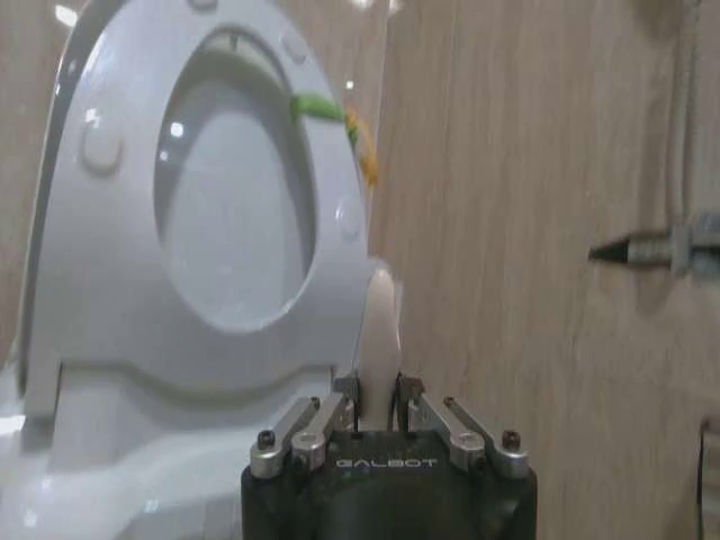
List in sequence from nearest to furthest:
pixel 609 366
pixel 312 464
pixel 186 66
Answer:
pixel 312 464 < pixel 186 66 < pixel 609 366

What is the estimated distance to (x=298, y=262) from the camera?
52.1 cm

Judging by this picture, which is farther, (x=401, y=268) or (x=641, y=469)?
(x=401, y=268)

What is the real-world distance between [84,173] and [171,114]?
126 mm

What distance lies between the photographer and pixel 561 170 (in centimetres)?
63.9

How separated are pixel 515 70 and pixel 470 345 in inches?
16.83

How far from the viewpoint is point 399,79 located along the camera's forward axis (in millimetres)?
1017

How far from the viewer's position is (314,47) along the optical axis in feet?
3.076

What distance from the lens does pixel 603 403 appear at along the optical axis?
1.817 ft

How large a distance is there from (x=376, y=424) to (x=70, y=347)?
33.9 centimetres

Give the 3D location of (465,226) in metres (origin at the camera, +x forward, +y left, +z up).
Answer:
(0.793, -0.219, 0.080)

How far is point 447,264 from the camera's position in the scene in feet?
2.699

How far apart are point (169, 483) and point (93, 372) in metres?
0.118

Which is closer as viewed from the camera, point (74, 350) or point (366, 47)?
point (74, 350)

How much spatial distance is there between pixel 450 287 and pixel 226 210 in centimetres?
49.2

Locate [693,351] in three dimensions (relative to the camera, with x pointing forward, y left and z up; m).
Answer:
(0.479, -0.435, -0.075)

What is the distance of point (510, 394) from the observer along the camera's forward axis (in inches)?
26.55

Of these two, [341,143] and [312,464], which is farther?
[341,143]

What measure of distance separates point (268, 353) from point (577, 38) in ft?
2.157

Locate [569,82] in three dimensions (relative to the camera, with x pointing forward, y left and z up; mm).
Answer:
(644, -365, 257)

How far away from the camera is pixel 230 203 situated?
1.686 ft

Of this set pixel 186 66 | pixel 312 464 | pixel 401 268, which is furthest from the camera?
pixel 401 268

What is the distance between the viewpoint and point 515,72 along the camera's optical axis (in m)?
0.732
